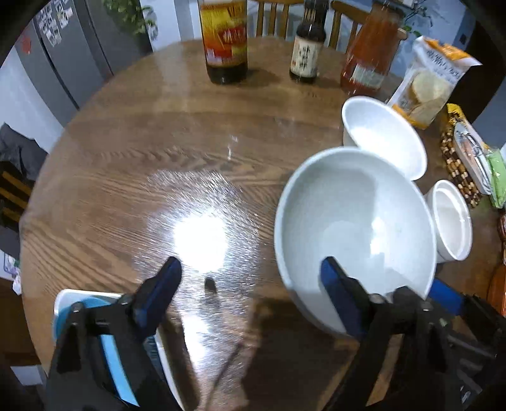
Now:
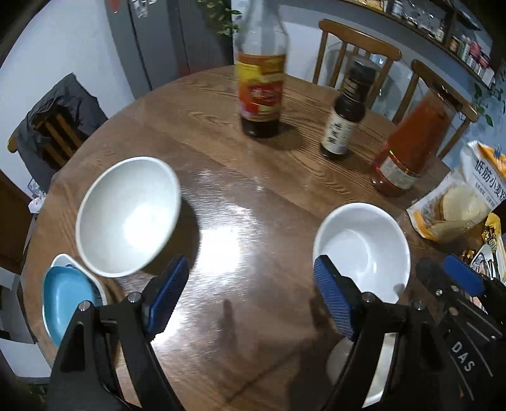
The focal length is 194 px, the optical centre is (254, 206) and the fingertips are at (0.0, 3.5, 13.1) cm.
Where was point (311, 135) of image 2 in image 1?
[278, 71]
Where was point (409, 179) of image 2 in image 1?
[379, 78]
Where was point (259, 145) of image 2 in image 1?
[236, 88]
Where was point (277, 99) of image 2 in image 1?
[243, 42]
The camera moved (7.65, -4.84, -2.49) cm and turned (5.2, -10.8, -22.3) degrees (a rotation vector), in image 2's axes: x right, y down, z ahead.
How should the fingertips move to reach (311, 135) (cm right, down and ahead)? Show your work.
Match in image 1: (278, 71)
Lens distortion: too large to triangulate
Depth by eye ≈ 29.9 cm
Right of the camera ≈ 9.6 cm
Down from the camera ≈ -11.9 cm
Offset = (right, down, depth) - fingertips = (9.6, -11.9, 29.9) - (0.0, 3.5, 13.1) = (9.6, -15.4, 16.8) cm
Between the fingers? no
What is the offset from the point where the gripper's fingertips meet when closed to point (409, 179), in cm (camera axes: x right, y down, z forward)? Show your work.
Match in image 1: (379, 78)
Lens distortion: too large to triangulate
Depth by eye ≈ 19.4 cm
Right of the camera ≈ 20.4 cm
Down from the camera ≈ -3.5 cm
Offset = (right, down, depth) - fingertips = (20.4, -3.5, 19.4) - (0.0, 3.5, 13.1) = (20.4, -7.0, 6.3) cm
Between the fingers? no
